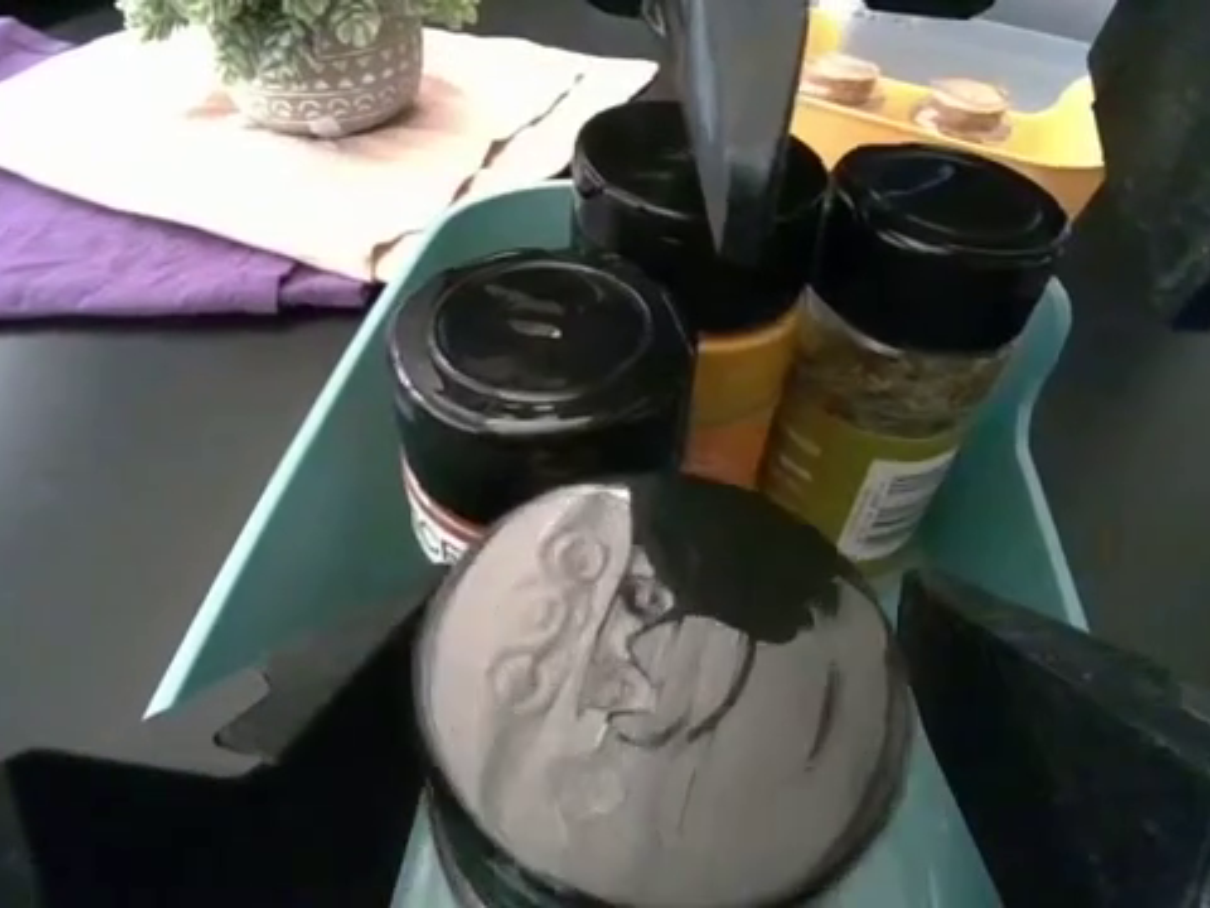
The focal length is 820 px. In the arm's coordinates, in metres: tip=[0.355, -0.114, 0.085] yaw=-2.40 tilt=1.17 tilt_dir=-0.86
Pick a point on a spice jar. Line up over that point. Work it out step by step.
Spice jar: pixel (538, 341)
Where the gripper would land: (657, 605)
Gap right in the picture ≈ -0.018 m
Gap up in the picture ≈ 0.029 m
Picture right, in the arm's axes = (cos(yaw), sin(yaw)) = (cos(-2.40), sin(-2.40)) = (-0.737, -0.675)
Picture up, in the arm's axes = (-sin(yaw), cos(yaw)) = (0.675, -0.737)
Move = gap right × picture right + gap up × picture up = -0.018 × (-0.737, -0.675) + 0.029 × (0.675, -0.737) = (0.033, -0.009) m
Target = tip + move = (0.355, -0.114) + (0.033, -0.009) = (0.388, -0.123) m
Distance to move = √(0.033² + (-0.009)²) = 0.034 m
Lined up already (within 0.02 m)? 0.034 ≥ 0.02, so no
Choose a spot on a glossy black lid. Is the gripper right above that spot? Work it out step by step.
Glossy black lid: pixel (946, 228)
Where the gripper would land: (657, 605)
Gap right in the picture ≈ 0.052 m
Gap up in the picture ≈ 0.065 m
Picture right, in the arm's axes = (cos(yaw), sin(yaw)) = (cos(-2.40), sin(-2.40)) = (-0.737, -0.675)
Picture up, in the arm's axes = (-sin(yaw), cos(yaw)) = (0.675, -0.737)
Move = gap right × picture right + gap up × picture up = 0.052 × (-0.737, -0.675) + 0.065 × (0.675, -0.737) = (0.006, -0.083) m
Target = tip + move = (0.355, -0.114) + (0.006, -0.083) = (0.361, -0.197) m
Distance to move = √(0.006² + (-0.083)²) = 0.083 m
Lined up (within 0.02 m)? 0.083 ≥ 0.02, so no
